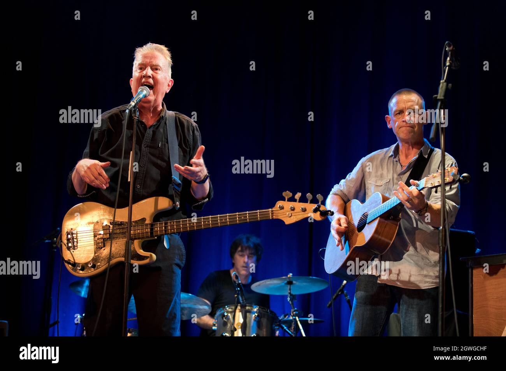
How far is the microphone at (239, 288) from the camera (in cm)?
524.6
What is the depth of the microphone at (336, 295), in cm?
516.4
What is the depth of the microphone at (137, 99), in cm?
298.2
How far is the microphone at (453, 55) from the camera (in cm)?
288.9
